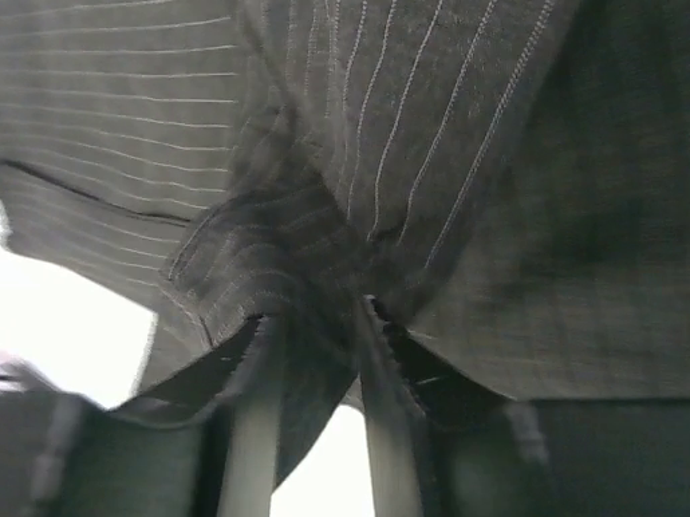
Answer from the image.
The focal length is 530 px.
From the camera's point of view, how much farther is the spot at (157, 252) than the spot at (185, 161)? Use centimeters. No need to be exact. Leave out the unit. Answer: 5
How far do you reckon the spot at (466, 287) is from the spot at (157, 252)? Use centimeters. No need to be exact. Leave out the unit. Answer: 21
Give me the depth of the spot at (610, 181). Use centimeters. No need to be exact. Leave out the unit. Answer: 15
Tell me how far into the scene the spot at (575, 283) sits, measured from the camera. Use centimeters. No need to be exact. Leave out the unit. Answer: 17
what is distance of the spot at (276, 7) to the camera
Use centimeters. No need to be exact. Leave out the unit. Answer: 19
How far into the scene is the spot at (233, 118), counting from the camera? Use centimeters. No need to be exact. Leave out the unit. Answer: 24
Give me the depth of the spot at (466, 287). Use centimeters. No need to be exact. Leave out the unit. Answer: 19
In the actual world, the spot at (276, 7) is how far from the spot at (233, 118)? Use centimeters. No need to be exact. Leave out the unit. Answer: 6
